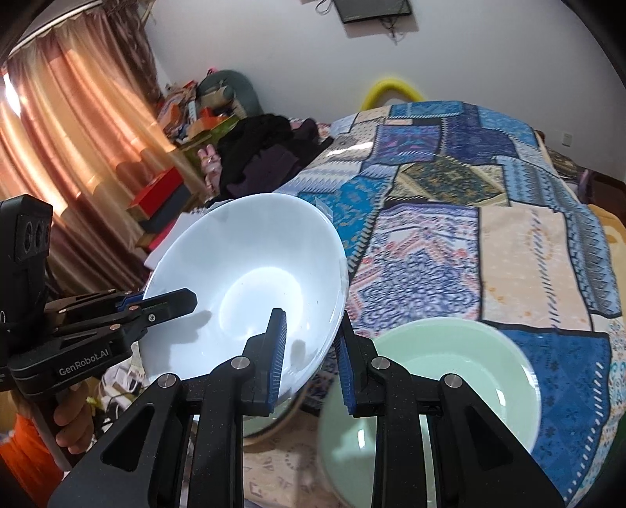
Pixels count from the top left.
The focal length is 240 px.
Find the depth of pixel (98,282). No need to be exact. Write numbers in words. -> Forty-six inches.
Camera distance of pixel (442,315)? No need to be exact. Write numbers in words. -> Nine inches.
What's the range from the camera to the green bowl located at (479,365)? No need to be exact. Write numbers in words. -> Six inches.
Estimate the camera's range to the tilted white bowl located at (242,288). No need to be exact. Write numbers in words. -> Seven inches.
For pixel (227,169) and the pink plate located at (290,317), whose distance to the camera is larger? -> Not in view.
